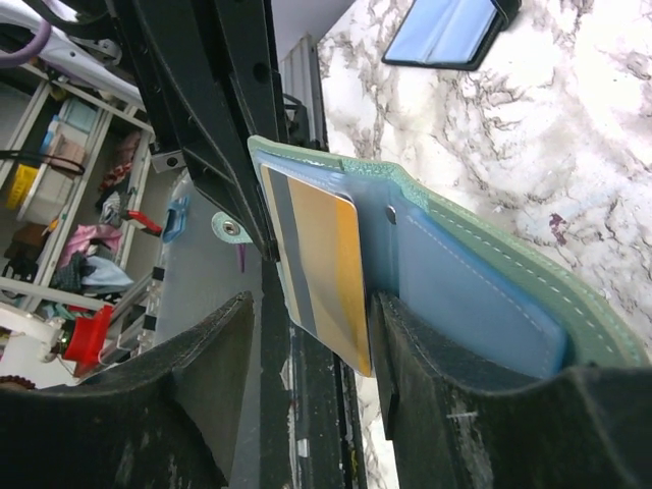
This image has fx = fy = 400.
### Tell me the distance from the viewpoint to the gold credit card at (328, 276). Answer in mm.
153 millimeters

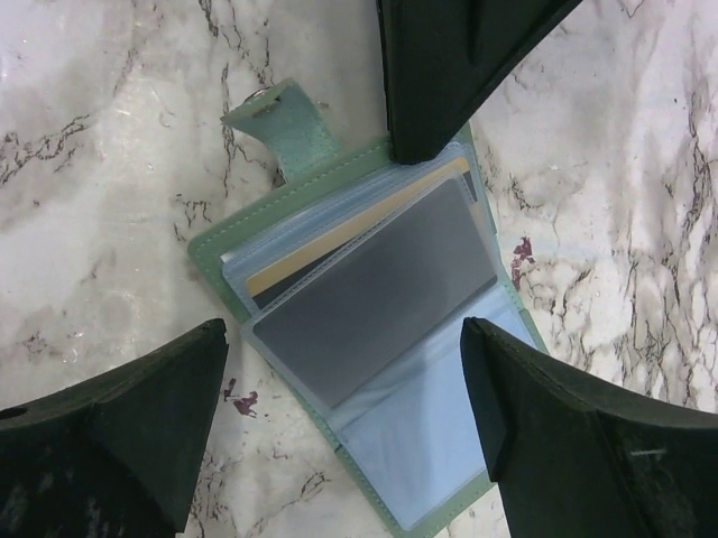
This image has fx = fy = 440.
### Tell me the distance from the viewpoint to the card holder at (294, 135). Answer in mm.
150 millimeters

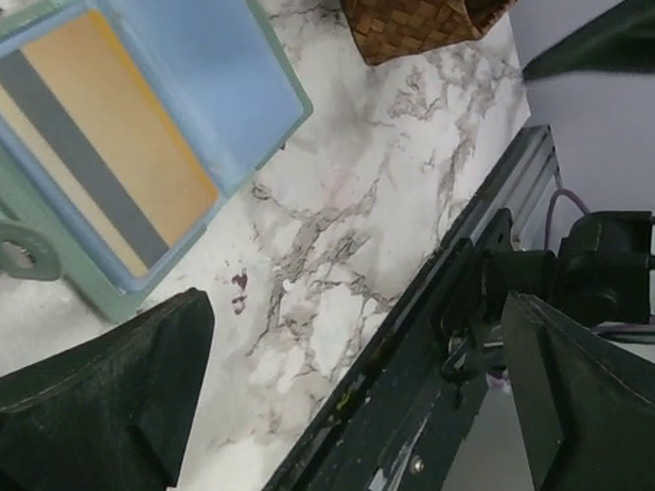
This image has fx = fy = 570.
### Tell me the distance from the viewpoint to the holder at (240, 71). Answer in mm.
271 millimeters

